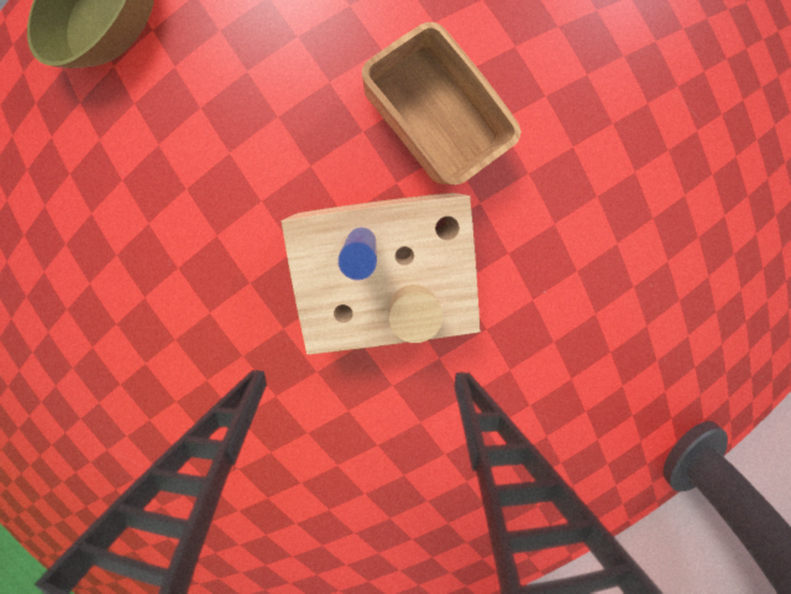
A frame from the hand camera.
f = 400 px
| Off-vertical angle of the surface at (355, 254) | 90° |
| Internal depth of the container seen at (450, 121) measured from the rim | 41 mm |
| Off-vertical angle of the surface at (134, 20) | 11° |
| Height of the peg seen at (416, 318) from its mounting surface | 16 mm |
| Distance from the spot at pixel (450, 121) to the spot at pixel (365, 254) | 135 mm |
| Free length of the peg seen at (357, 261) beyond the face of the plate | 53 mm |
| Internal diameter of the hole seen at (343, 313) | 11 mm |
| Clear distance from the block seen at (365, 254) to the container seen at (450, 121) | 7 mm |
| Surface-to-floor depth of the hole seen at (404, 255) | 17 mm |
